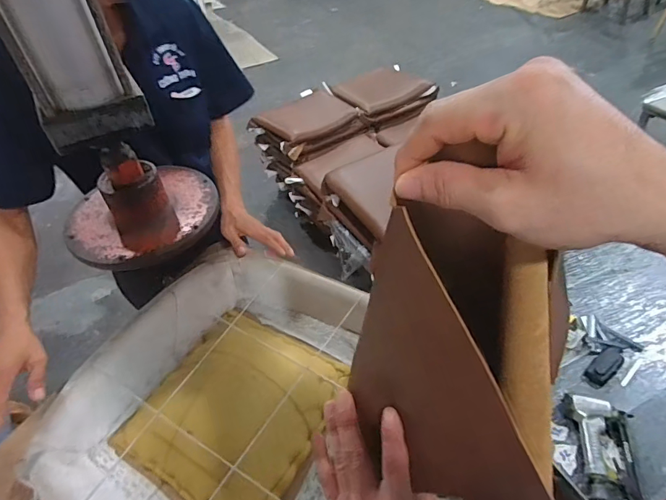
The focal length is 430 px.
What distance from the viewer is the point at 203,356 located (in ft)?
2.531

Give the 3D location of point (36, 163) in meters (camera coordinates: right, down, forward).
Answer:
(-0.552, -0.161, 0.809)

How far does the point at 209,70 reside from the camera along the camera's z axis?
857 mm

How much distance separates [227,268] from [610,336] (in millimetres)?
967

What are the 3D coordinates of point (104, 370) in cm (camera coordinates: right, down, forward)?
(-40.3, 21.2, 76.7)

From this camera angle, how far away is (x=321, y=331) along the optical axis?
845mm

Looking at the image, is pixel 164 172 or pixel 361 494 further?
pixel 164 172

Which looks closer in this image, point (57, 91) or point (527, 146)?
point (527, 146)

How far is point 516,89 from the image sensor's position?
196mm

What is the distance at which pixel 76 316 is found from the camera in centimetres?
221.7

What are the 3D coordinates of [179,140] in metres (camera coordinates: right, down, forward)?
(-0.304, -0.217, 0.858)

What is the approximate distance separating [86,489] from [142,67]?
0.667 meters

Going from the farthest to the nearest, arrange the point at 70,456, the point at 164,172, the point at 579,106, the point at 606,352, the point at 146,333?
1. the point at 606,352
2. the point at 146,333
3. the point at 70,456
4. the point at 164,172
5. the point at 579,106

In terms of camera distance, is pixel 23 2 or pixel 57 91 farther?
pixel 57 91

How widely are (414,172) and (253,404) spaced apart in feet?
1.963

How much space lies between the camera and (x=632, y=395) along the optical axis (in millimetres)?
1004

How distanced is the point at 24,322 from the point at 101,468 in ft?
0.865

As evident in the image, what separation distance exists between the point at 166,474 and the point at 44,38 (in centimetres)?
63.2

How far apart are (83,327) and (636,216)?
99.24 inches

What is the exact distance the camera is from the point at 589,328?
1128 millimetres

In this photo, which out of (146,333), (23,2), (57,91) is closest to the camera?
(23,2)

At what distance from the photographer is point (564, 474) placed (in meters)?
0.918

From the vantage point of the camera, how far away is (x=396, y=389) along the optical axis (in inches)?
14.41
